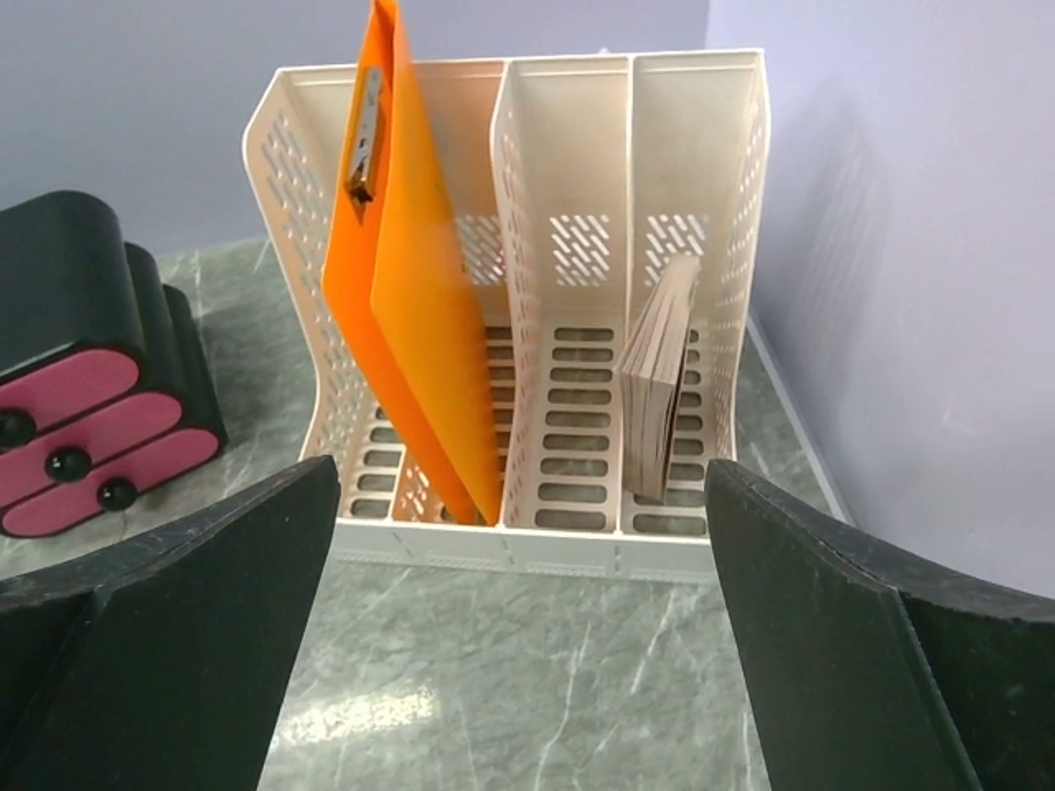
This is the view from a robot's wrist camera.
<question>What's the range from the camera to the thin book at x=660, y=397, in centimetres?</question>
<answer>39.9 centimetres</answer>
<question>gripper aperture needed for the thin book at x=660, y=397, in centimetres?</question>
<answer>3.7 centimetres</answer>
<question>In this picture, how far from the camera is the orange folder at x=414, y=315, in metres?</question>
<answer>0.349 metres</answer>
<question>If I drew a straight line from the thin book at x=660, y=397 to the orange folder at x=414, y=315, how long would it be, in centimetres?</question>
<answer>15.7 centimetres</answer>
